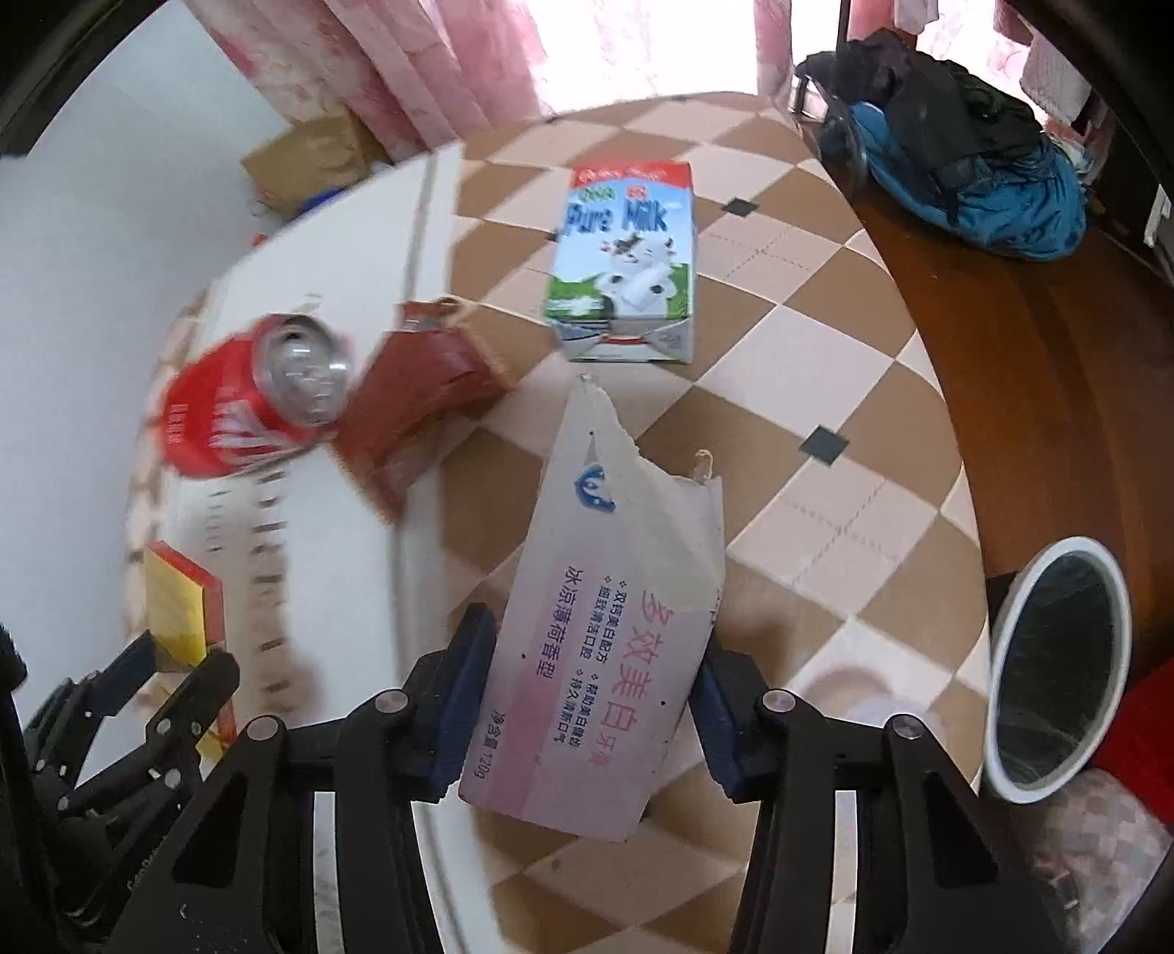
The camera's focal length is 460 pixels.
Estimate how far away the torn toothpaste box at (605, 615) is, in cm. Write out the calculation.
True size: about 4.6 cm
Edge pixels: (511, 587), (705, 645)
Size in the image = sqrt((705 - 511)^2 + (645 - 587)^2) = 202 px
Depth = focal length * true size / size in the image = 460 * 4.6 / 202 = 10.5 cm
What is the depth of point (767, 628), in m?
0.14
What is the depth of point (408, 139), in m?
0.57
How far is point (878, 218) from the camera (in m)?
0.59
